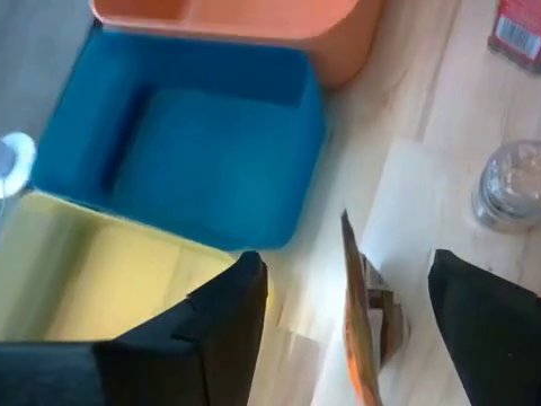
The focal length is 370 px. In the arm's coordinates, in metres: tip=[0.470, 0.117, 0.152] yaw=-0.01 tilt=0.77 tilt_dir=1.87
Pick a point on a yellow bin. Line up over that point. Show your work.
Yellow bin: pixel (88, 271)
Going straight down, the gripper lands at: (389, 310)
Offset right in the image ≈ -0.249 m
Offset up in the image ≈ 0.038 m
Image right, in the arm's axes = (cos(yaw), sin(yaw)) = (cos(-0.01), sin(-0.01)) = (1.000, -0.010)
Image up, in the arm's axes = (-sin(yaw), cos(yaw)) = (0.010, 1.000)
Move = offset right * image right + offset up * image up = -0.249 * (1.000, -0.010) + 0.038 * (0.010, 1.000) = (-0.249, 0.040) m
Target = tip + move = (0.470, 0.117) + (-0.249, 0.040) = (0.221, 0.157) m
Length of the move = sqrt((-0.249)^2 + 0.040^2) = 0.252 m
Lined up to begin with (within 0.02 m)? 0.252 >= 0.02, so no
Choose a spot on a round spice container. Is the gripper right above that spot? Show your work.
Round spice container: pixel (521, 191)
Going straight down, the gripper lands at: (389, 310)
Offset right in the image ≈ 0.073 m
Offset up in the image ≈ 0.049 m
Image right, in the arm's axes = (cos(yaw), sin(yaw)) = (cos(-0.01), sin(-0.01)) = (1.000, -0.010)
Image up, in the arm's axes = (-sin(yaw), cos(yaw)) = (0.010, 1.000)
Move = offset right * image right + offset up * image up = 0.073 * (1.000, -0.010) + 0.049 * (0.010, 1.000) = (0.073, 0.048) m
Target = tip + move = (0.470, 0.117) + (0.073, 0.048) = (0.543, 0.165) m
Length of the move = sqrt(0.073^2 + 0.048^2) = 0.087 m
Lined up (within 0.02 m)? 0.087 >= 0.02, so no
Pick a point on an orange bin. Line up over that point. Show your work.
Orange bin: pixel (326, 27)
Going straight down, the gripper lands at: (389, 310)
Offset right in the image ≈ -0.018 m
Offset up in the image ≈ 0.154 m
Image right, in the arm's axes = (cos(yaw), sin(yaw)) = (cos(-0.01), sin(-0.01)) = (1.000, -0.010)
Image up, in the arm's axes = (-sin(yaw), cos(yaw)) = (0.010, 1.000)
Move = offset right * image right + offset up * image up = -0.018 * (1.000, -0.010) + 0.154 * (0.010, 1.000) = (-0.016, 0.154) m
Target = tip + move = (0.470, 0.117) + (-0.016, 0.154) = (0.454, 0.271) m
Length of the move = sqrt((-0.016)^2 + 0.154^2) = 0.155 m
Lined up to begin with (within 0.02 m)? 0.155 >= 0.02, so no
